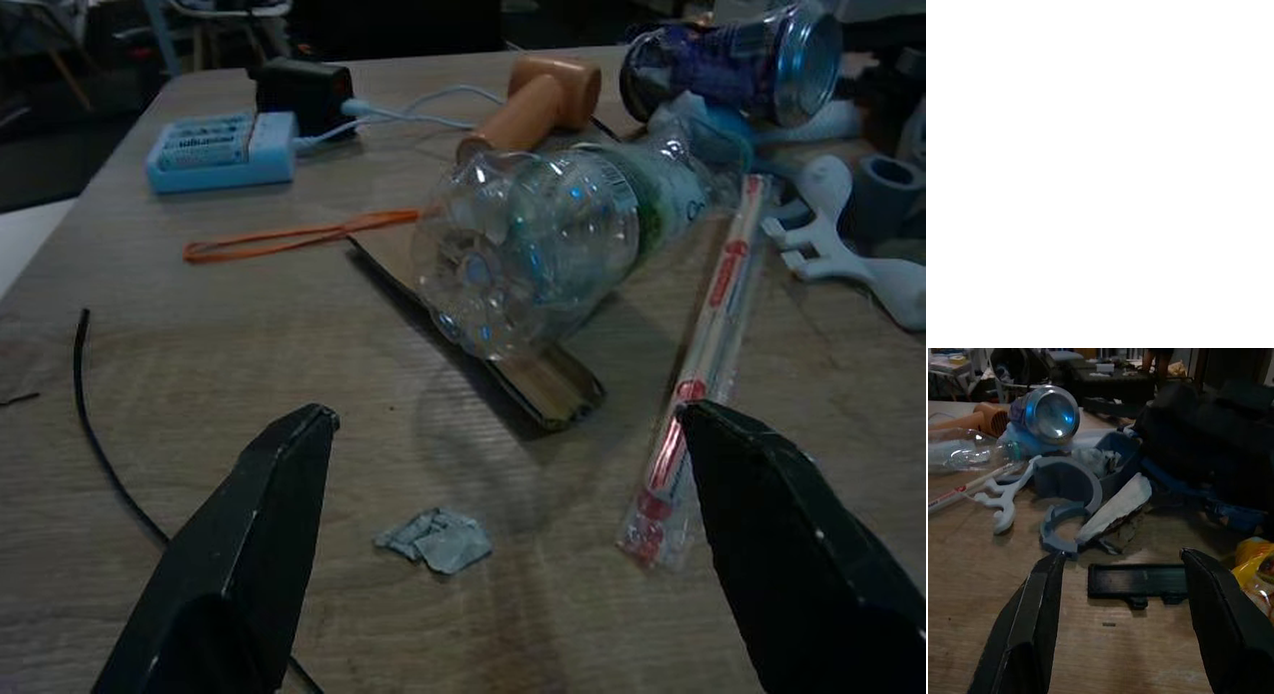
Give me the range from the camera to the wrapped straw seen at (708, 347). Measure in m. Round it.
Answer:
0.24
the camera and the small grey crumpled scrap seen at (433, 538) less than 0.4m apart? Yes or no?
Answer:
Yes.
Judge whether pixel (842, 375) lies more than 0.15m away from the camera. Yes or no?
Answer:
Yes.
